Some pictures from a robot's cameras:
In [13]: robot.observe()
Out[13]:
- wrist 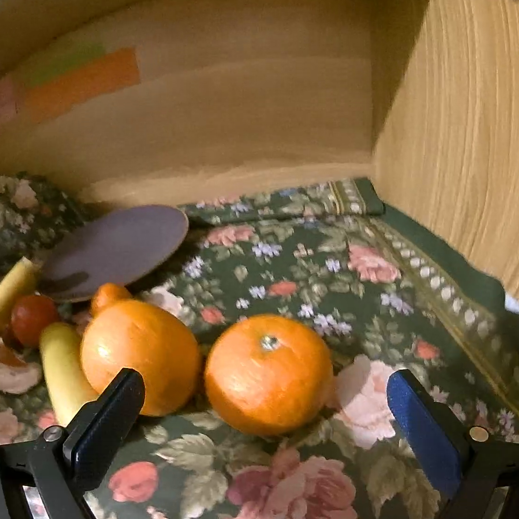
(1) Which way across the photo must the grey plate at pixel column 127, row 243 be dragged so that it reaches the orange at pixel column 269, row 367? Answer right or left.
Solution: right
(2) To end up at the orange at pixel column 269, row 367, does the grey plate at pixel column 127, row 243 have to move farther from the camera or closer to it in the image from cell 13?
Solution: closer
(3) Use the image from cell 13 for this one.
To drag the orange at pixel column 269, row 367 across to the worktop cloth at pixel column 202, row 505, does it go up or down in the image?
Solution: down
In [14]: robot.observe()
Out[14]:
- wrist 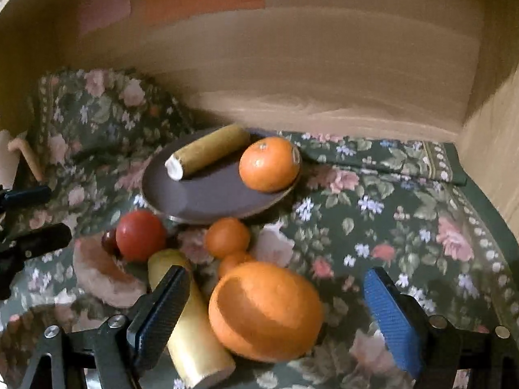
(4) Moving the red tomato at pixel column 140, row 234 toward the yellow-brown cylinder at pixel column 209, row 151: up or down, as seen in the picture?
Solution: up
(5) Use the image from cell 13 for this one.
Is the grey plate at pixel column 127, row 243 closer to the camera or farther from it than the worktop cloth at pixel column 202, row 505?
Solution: farther
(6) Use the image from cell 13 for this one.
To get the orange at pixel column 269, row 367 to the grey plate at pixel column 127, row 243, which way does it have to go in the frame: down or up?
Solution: up
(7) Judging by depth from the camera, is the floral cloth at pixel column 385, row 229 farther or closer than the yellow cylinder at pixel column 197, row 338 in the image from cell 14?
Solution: farther
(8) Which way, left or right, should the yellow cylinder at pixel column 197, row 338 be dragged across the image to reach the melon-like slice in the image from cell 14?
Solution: left
